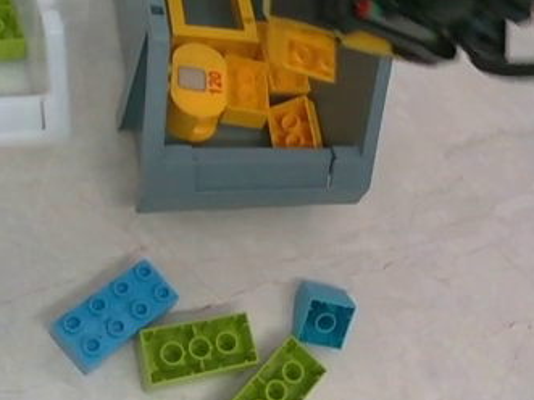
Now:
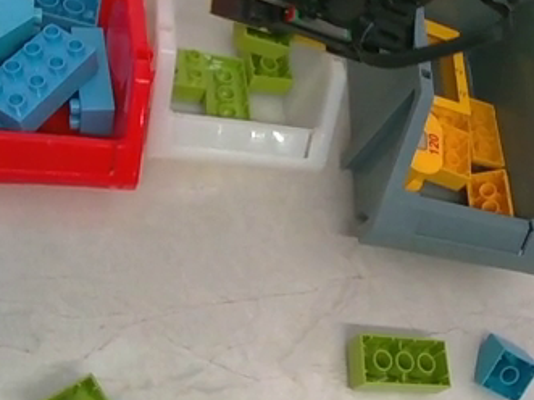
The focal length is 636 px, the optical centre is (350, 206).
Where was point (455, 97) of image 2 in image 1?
[240, 25]
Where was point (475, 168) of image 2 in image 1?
[273, 100]
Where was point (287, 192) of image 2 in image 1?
[42, 170]
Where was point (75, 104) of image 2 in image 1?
out of view
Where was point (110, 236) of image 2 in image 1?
out of view
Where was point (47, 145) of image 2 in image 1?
out of view
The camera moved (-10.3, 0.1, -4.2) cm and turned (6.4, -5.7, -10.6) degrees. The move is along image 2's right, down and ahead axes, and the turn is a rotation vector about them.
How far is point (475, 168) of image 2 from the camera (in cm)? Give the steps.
Match in image 1: (273, 100)
Lens distortion: small
With the camera's turn undone = (273, 100) rotated by (-6.4, 5.7, 10.6) degrees = (351, 166)
Disparity in x = 351 - 475 = -124 px
Pixels from centre = 351 - 350 = 1 px
Depth = (focal length × move right - pixels from centre × move ahead) / disparity = (636 × (-10.3) - 1 × (-4.2)) / (-124) = (-6550.8 - (-4.2)) / (-124) = -6546.6 / (-124) = 52.8 cm
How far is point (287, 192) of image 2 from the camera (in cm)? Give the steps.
Match in image 1: (42, 170)
Lens distortion: small
With the camera's turn undone = (42, 170) rotated by (-6.4, 5.7, 10.6) degrees = (122, 193)
Disparity in x = 122 - 287 = -165 px
Pixels from centre = 122 - 350 = -228 px
Depth = (focal length × move right - pixels from centre × move ahead) / disparity = (636 × (-10.3) - (-228) × (-4.2)) / (-165) = (-6550.8 - 957.6) / (-165) = -7508.4 / (-165) = 45.5 cm
